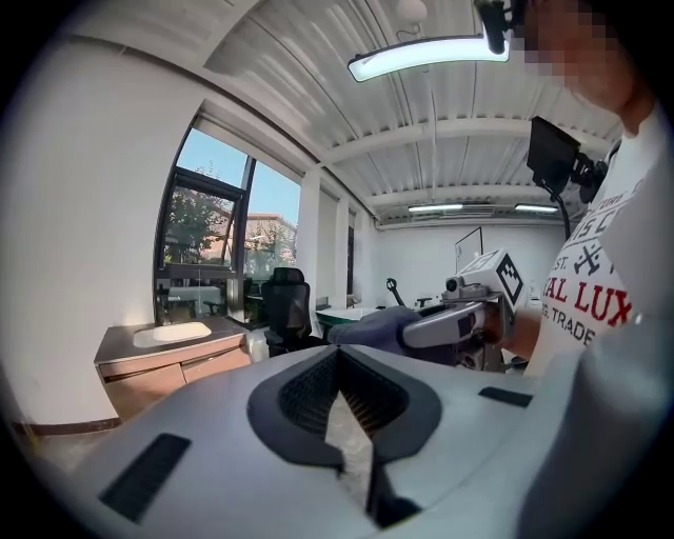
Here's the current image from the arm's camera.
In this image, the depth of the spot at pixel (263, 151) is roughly 159.2 cm.
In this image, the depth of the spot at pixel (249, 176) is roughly 153.9 cm.
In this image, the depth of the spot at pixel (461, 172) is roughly 220.6 cm.
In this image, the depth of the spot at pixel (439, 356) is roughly 14.8 cm.
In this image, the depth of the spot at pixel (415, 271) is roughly 422.4 cm.
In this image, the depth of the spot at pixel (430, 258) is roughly 405.1 cm.
